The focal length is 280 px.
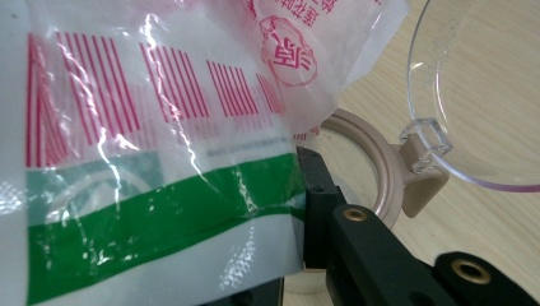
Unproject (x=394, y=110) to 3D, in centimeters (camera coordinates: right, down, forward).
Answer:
(11.6, -4.0, 25.8)

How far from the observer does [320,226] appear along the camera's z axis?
7.6 centimetres

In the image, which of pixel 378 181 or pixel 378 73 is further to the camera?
pixel 378 73

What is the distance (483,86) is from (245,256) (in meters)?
0.311

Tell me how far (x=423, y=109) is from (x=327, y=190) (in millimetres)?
68

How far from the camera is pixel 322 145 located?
133 mm

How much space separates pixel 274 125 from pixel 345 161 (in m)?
0.069

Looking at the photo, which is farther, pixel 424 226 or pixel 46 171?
pixel 424 226

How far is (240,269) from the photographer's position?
2.38 inches

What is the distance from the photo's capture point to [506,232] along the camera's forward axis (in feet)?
0.629

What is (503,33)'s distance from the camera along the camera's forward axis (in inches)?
12.24

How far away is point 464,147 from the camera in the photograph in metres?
0.232

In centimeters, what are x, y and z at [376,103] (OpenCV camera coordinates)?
(10.2, -4.6, 26.3)

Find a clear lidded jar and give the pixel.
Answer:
[357, 167]

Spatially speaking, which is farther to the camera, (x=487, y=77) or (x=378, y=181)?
(x=487, y=77)

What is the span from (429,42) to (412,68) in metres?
0.011

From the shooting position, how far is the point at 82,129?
0.052 m

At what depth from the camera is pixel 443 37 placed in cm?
11.0
